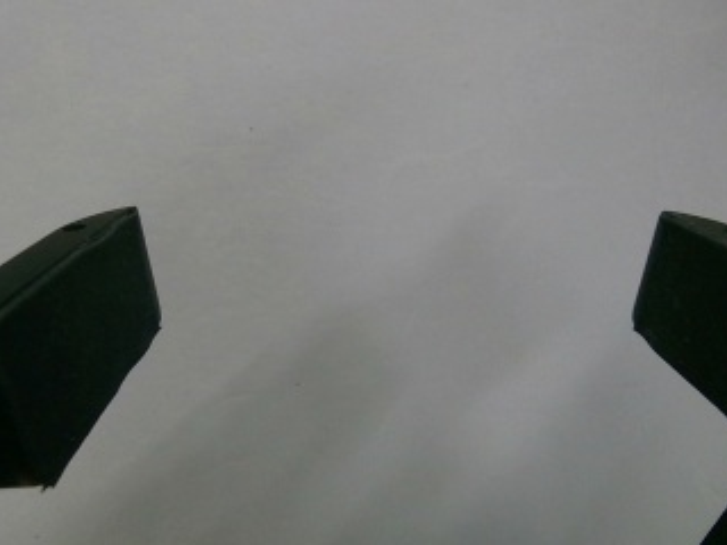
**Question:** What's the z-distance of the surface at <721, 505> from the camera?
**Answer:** It's about 13.5 centimeters away.

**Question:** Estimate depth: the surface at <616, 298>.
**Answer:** I'd estimate 15.5 centimeters.

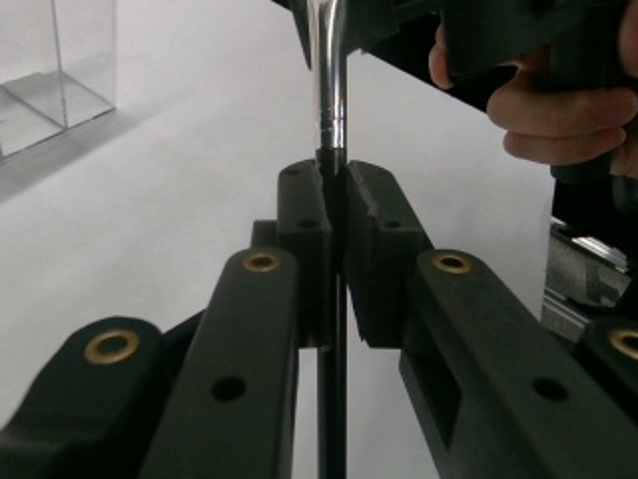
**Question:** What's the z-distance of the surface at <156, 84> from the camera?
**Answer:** It's about 32.1 centimeters away.

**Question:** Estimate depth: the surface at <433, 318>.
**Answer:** I'd estimate 6.8 centimeters.

